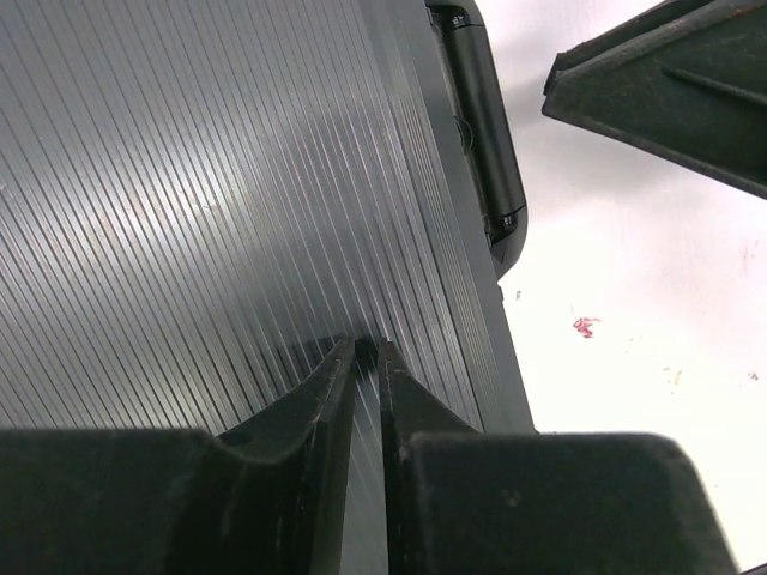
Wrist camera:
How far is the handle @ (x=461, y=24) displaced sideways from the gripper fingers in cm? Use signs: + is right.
+4.0
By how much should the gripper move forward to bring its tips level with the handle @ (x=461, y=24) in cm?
14.4
